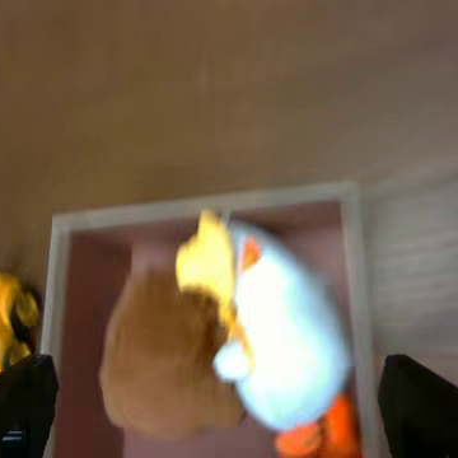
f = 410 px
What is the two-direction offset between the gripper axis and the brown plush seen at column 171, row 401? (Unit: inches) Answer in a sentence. You'd go 0.9 inches to the left and 4.3 inches down.
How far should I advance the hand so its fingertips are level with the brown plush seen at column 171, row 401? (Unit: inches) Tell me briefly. Roughly 3.7 inches.
